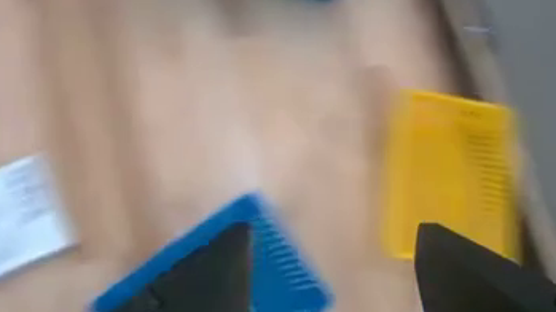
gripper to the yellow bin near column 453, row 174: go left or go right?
right
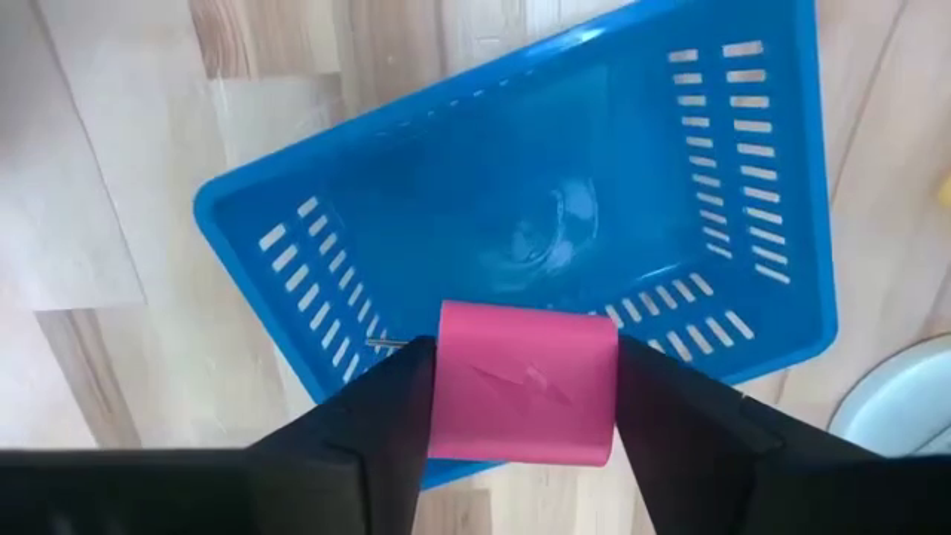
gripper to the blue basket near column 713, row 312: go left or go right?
right
